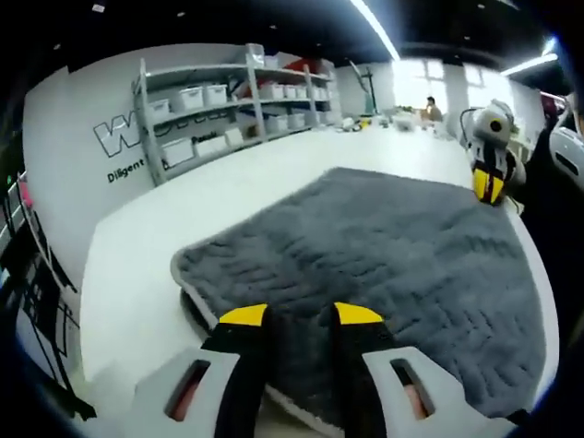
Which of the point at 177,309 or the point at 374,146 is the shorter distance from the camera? That's the point at 177,309.
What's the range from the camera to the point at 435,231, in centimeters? It's about 16.1 cm away.
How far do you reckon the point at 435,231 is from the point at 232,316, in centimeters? Looks like 19.5 cm.
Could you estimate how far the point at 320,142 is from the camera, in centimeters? 88.3 cm, roughly.
